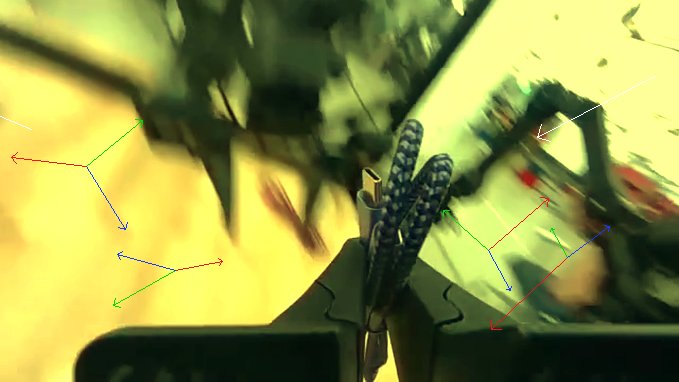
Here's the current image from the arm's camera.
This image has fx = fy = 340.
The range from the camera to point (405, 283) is three inches.
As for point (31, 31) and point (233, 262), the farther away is point (31, 31).
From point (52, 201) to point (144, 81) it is sixteen inches.
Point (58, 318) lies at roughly twelve inches from the camera.
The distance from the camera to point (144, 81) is twenty-eight inches.
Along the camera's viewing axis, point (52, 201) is fifteen inches out.
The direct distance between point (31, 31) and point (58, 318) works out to twenty-five inches.
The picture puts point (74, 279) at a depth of thirteen inches.
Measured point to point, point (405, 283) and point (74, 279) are fifteen inches apart.
